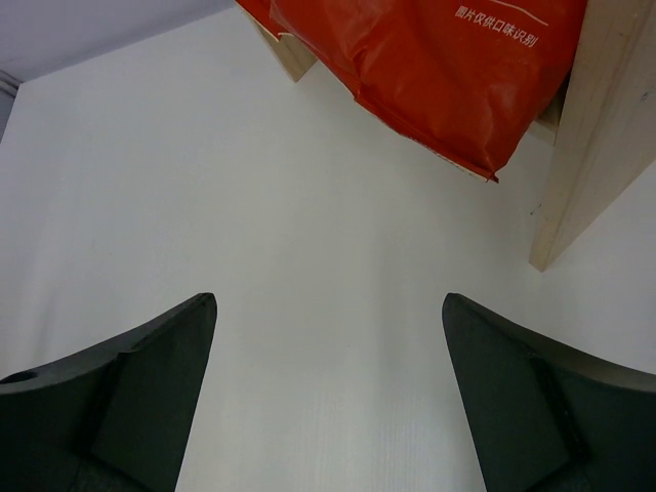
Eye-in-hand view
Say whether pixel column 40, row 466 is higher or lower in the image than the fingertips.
Lower.
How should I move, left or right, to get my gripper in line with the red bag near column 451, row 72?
Right.
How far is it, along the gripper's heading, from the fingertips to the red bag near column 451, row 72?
7 cm.
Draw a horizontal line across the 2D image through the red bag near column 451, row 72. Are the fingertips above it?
No.
